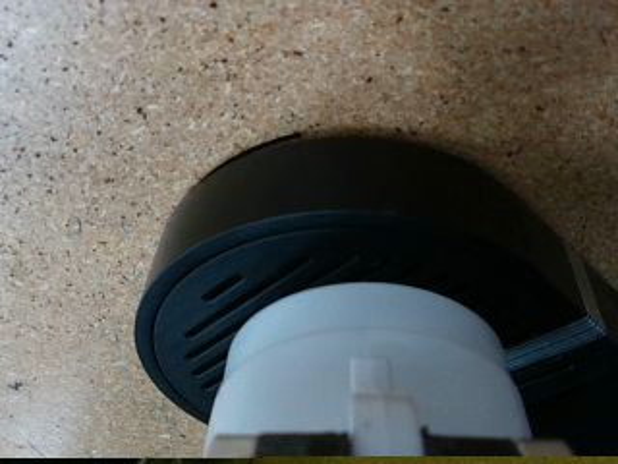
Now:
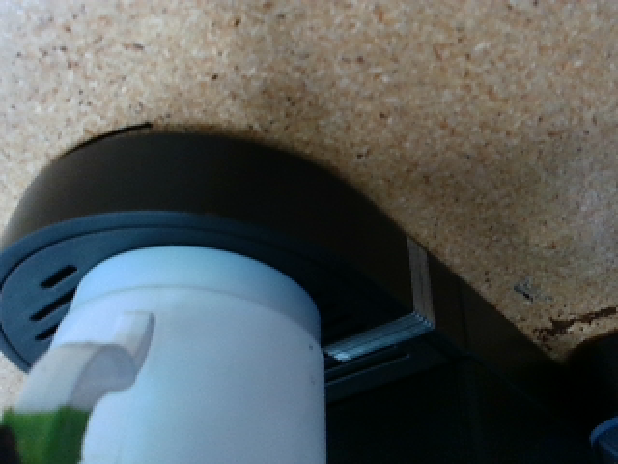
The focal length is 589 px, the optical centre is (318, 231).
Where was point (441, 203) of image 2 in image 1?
[592, 202]
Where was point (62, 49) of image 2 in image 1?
[223, 61]
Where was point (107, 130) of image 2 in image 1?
[256, 143]
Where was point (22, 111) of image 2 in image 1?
[176, 128]
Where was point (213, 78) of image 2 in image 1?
[367, 80]
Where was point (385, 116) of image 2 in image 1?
[541, 109]
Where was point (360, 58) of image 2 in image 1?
[521, 48]
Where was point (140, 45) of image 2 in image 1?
[299, 52]
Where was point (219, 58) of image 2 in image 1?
[376, 59]
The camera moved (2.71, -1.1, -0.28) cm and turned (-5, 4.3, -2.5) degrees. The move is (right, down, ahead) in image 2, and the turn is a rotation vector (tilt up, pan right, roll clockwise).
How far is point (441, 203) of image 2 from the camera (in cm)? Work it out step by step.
Same point in image 1: (592, 202)
Lens distortion: small
Corrected for the turn = (592, 202) rotated by (5, -4.3, 2.5) degrees = (544, 163)
Disparity in x = 544 - 441 = 103 px
Pixels from centre = 544 - 318 = 226 px
Depth = (focal length × move right - pixels from centre × move ahead) / disparity = (589 × 2.71 - 226 × (-0.28)) / 103 = (1596.19 - (-63.28)) / 103 = 1659.47 / 103 = 16.1 cm
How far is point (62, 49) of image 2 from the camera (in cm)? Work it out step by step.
Same point in image 1: (223, 61)
Lens distortion: small
Corrected for the turn = (223, 61) rotated by (5, -4.3, 2.5) degrees = (182, -5)
Disparity in x = 182 - 62 = 120 px
Pixels from centre = 182 - 318 = -136 px
Depth = (focal length × move right - pixels from centre × move ahead) / disparity = (589 × 2.71 - (-136) × (-0.28)) / 120 = (1596.19 - 38.08) / 120 = 1558.11 / 120 = 13.0 cm
